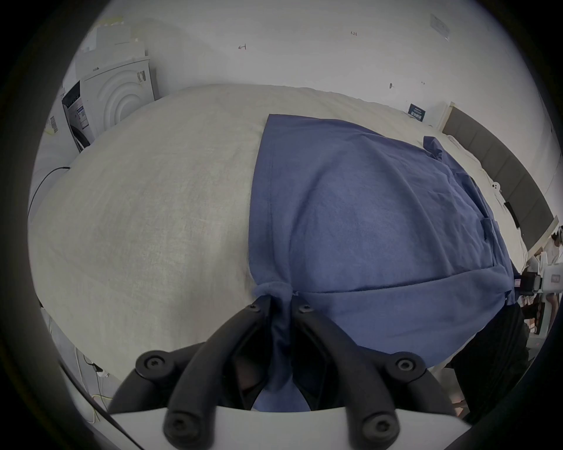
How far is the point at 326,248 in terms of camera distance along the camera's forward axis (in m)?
0.14

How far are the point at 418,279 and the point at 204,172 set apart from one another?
25.7 centimetres

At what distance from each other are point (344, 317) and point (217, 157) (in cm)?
22.4

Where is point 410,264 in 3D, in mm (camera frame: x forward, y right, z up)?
(129, 125, -38)

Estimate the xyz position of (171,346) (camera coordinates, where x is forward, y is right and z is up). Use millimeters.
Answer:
(78, -76, -84)

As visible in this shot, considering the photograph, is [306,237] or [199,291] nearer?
[199,291]

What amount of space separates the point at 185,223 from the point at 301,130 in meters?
0.23

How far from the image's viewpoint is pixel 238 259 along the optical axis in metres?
0.12

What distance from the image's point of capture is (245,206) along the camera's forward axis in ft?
0.50

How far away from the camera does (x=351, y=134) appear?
26.4 centimetres

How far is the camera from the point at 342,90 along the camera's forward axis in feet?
2.59

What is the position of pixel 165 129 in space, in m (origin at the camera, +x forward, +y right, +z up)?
(0.260, -0.249, 0.206)

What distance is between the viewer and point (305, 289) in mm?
114

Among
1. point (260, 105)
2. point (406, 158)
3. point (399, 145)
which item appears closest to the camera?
point (406, 158)

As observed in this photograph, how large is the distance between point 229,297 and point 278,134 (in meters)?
0.24

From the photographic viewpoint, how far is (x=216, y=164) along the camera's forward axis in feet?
0.62

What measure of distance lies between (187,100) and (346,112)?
53.8 cm

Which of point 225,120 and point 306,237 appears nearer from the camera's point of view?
point 306,237

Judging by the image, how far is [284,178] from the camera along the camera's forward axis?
6.97 inches

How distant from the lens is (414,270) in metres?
0.12

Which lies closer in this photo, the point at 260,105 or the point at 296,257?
the point at 296,257

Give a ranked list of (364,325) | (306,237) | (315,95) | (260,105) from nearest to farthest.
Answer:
1. (364,325)
2. (306,237)
3. (260,105)
4. (315,95)

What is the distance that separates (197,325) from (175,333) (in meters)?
0.02
